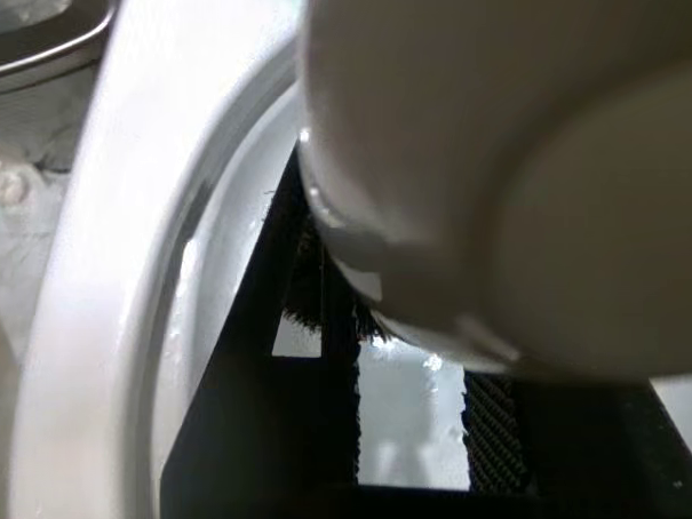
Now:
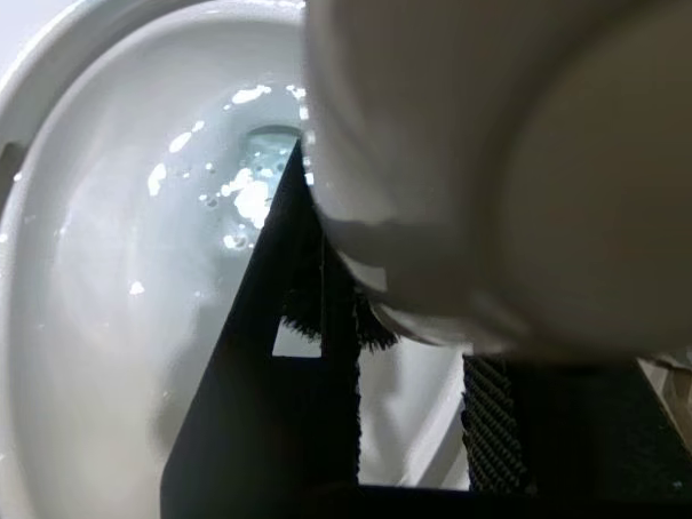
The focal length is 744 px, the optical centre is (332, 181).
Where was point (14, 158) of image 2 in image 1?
[206, 196]
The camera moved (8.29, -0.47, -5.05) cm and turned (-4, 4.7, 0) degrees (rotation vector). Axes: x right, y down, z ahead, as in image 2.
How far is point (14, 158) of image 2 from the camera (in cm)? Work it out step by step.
Same point in image 1: (206, 196)
Lens distortion: small
Without the rotation = (206, 196) rotated by (4, -4.7, 0) degrees = (142, 144)
Parallax in x = 142 - 14 = 128 px
Pixels from centre = 142 - 332 = -190 px
Depth = (focal length * move right - pixels from centre * move ahead) / parallax = (744 * 8.29 - (-190) * (-5.05)) / 128 = (6167.76 - 959.5) / 128 = 5208.26 / 128 = 40.7 cm
